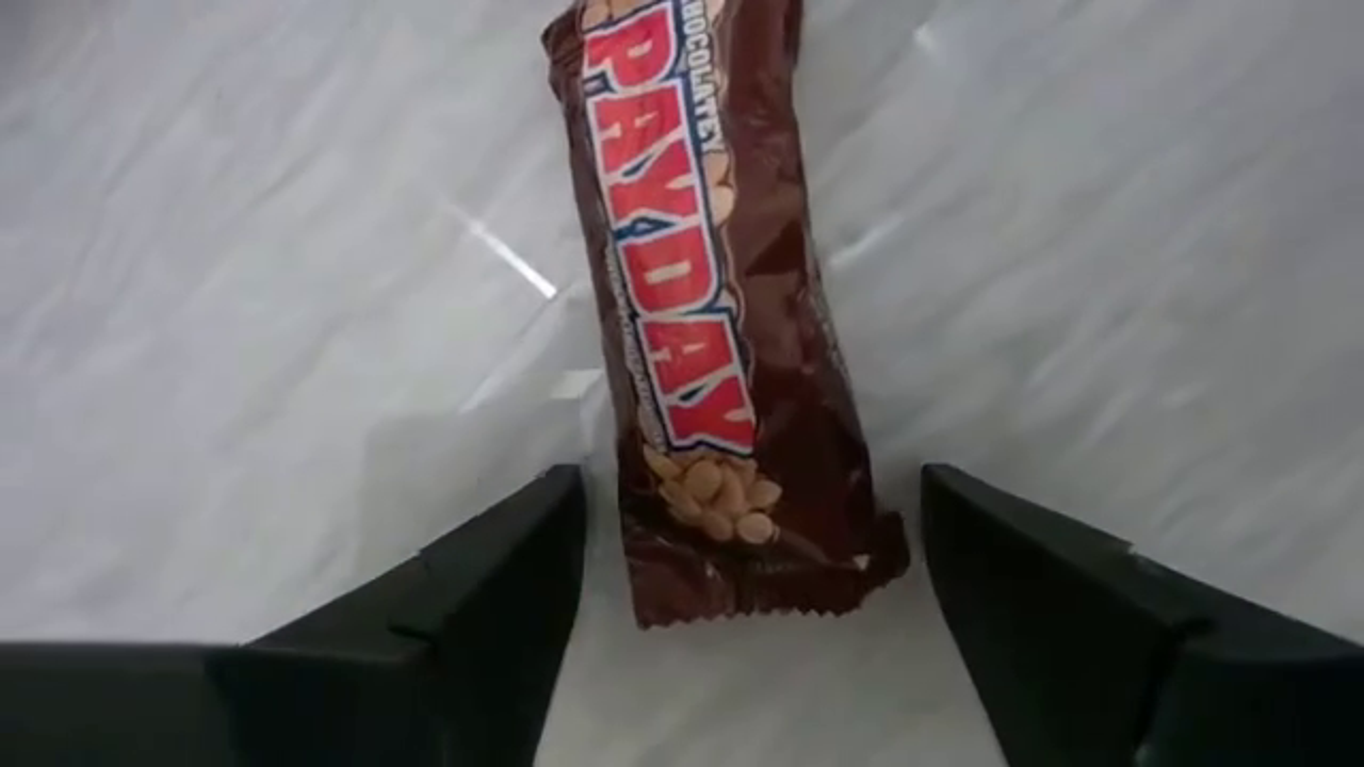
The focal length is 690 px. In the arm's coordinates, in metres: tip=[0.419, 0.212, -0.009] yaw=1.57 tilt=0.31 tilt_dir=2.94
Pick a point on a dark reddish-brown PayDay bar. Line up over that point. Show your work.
Dark reddish-brown PayDay bar: at (715, 320)
Where the gripper would land: (751, 511)
Offset right in the picture ≈ -0.009 m
Offset up in the picture ≈ 0.028 m
Picture right, in the arm's axes = (cos(yaw), sin(yaw)) = (cos(1.57), sin(1.57)) = (0.001, 1.000)
Picture up, in the arm's axes = (-sin(yaw), cos(yaw)) = (-1.000, 0.001)
Move = offset right · picture right + offset up · picture up = -0.009 · (0.001, 1.000) + 0.028 · (-1.000, 0.001) = (-0.028, -0.009) m
New position = tip + move = (0.419, 0.212) + (-0.028, -0.009) = (0.391, 0.203) m
Distance to move = √((-0.028)² + (-0.009)²) = 0.029 m
Lined up before the move (within 0.02 m)? 0.029 ≥ 0.02, so no
